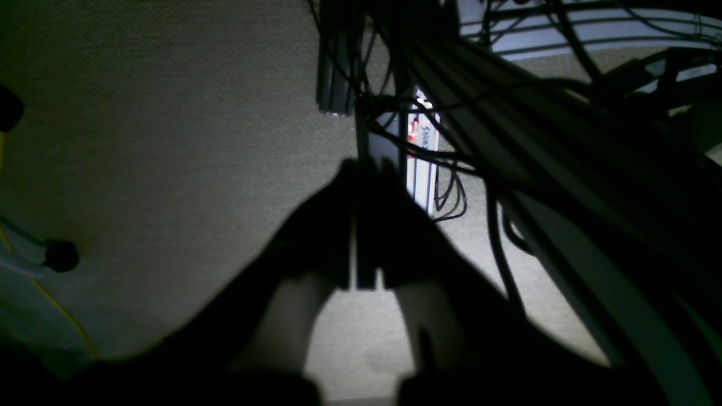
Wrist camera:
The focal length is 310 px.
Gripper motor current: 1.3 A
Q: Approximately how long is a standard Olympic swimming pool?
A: A standard Olympic swimming pool is 50 metres long.
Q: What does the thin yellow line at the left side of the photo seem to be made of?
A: It seems to be a cable with a plastic or rubber coating.
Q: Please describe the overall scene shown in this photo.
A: The photo shows a dim view of a plain, greyish surface with dark, blurred shapes in the foreground at the bottom centre. Thick black bands and tangled dark cables run across the right side, and a few thinner cables lie along the left edge. A small white label with print is visible near the upper middle.
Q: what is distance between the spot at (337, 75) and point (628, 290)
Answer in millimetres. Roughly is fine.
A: That's roughly 509 millimetres.
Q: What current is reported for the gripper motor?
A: The reported gripper motor current is 1.3 A.
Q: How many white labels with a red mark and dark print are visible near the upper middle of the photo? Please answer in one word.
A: One.
